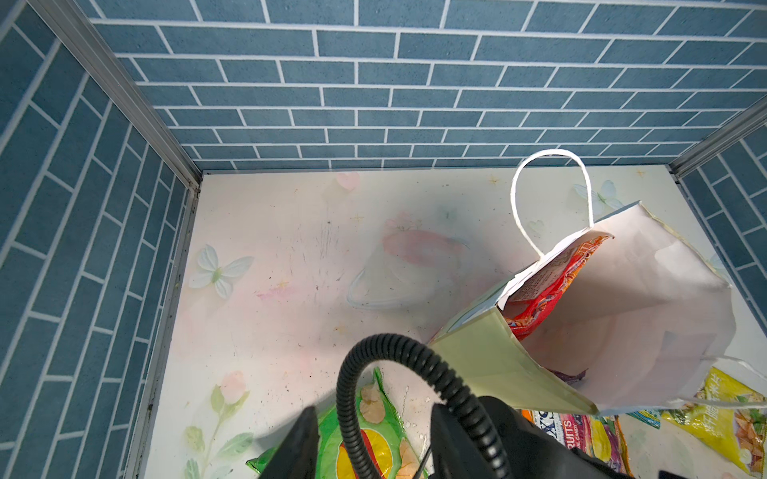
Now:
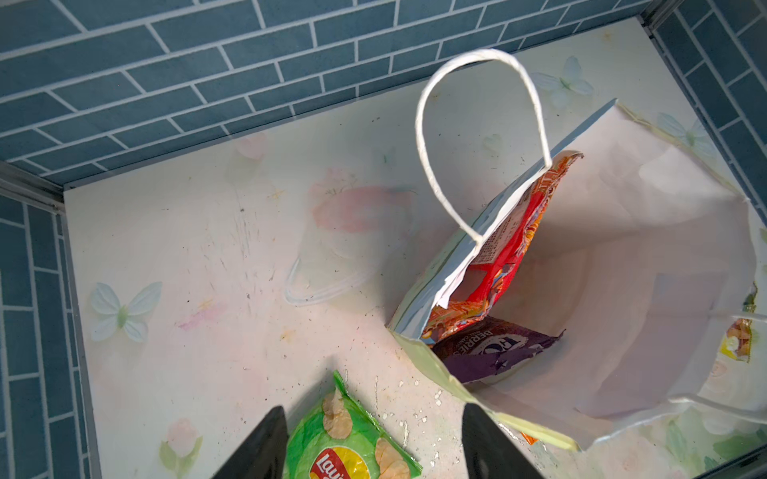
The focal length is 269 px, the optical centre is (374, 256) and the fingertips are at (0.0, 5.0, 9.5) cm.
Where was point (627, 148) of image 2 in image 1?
[646, 236]
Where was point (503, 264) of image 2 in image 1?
[546, 295]
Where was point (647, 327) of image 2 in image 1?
[655, 368]
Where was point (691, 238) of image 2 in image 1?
[692, 310]
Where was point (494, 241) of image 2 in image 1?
[537, 286]
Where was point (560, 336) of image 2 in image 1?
[582, 375]
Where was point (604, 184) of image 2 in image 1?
[628, 262]
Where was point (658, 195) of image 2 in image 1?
[668, 275]
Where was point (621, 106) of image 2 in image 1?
[643, 206]
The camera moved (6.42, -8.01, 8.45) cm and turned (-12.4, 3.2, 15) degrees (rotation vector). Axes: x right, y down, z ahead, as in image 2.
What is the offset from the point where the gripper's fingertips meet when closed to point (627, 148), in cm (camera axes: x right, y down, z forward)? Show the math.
Same point in image 1: (646, 236)
Lens distortion: small, but non-square pixels can throw off triangulation
Estimated depth ≈ 20.1 cm
Right of the camera ≈ 18.9 cm
Down from the camera ≈ -7.6 cm
From the fingertips = (right, down, depth) − fingertips = (18.9, -7.6, 20.1) − (0.0, 5.0, 9.5) = (18.9, -12.6, 10.6) cm
Would the fingertips close on that exact spot? no
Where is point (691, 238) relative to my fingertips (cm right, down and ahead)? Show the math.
Same point in image 1: (692, 310)
Lens distortion: small, but non-square pixels can throw off triangulation
Estimated depth ≈ 20.1 cm
Right of the camera = (x − centre x) × depth / focal length = (691 − 374) × 20.1 / 269 = 23.7 cm
Down from the camera = (y − centre y) × depth / focal length = (238 − 256) × 20.1 / 269 = -1.3 cm
From the fingertips = (right, down, depth) − fingertips = (23.7, -1.3, 20.1) − (0.0, 5.0, 9.5) = (23.7, -6.3, 10.6) cm
Would the fingertips close on that exact spot? no
